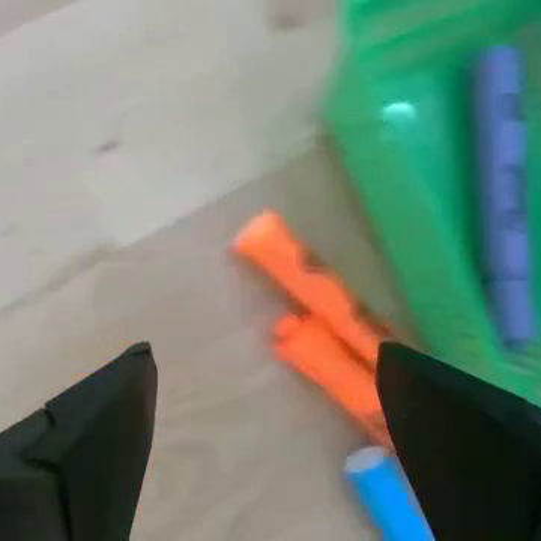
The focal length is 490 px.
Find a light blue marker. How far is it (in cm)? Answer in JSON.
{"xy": [373, 472], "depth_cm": 18.8}
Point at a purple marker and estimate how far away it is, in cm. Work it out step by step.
Location: (501, 125)
Edge pixels: (496, 47), (511, 346)
Size in pixels = √((511 - 496)² + (346 - 47)²) = 299 px
Physical size ≈ 11.9 cm
Depth = focal length × physical size / size in pixels = 490 × 11.9 / 299 = 19.5 cm
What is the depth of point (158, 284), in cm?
18.7
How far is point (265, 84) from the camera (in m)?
0.196
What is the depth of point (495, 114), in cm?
19.2
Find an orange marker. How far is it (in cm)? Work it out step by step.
Location: (310, 347)
Edge pixels: (327, 392), (356, 360)
Size in pixels = √((356 - 327)² + (392 - 360)²) = 43 px
Physical size ≈ 1.7 cm
Depth = focal length × physical size / size in pixels = 490 × 1.7 / 43 = 19.4 cm
